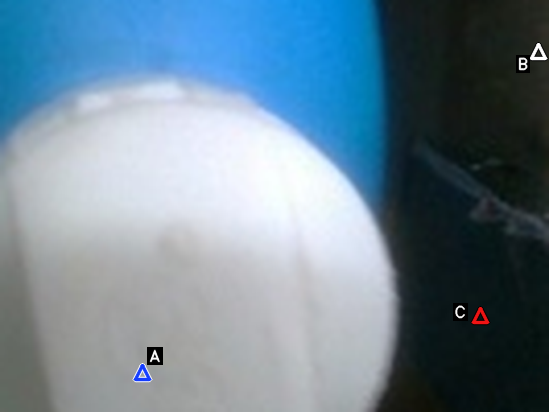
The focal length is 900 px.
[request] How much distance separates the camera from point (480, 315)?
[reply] 8.9 cm.
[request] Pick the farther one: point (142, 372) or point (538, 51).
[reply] Point (538, 51).
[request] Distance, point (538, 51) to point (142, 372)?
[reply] 7.1 cm.
